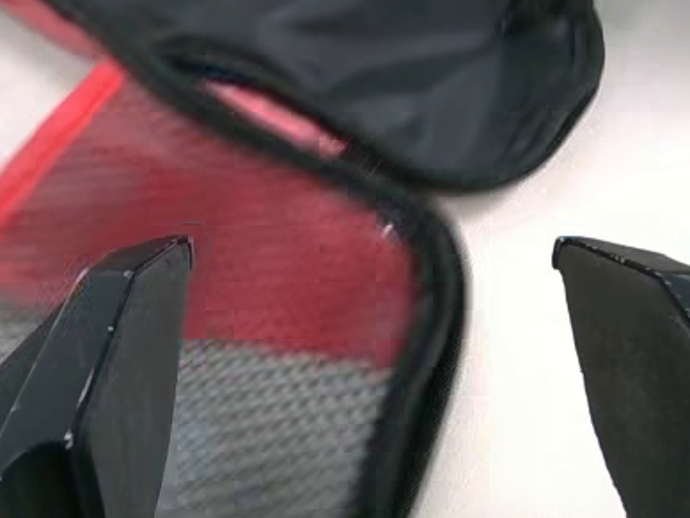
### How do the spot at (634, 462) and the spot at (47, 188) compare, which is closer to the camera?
The spot at (634, 462)

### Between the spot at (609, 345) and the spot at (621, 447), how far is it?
1.2 cm

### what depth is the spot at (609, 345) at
8.9 cm

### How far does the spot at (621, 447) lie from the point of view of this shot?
8.5 cm

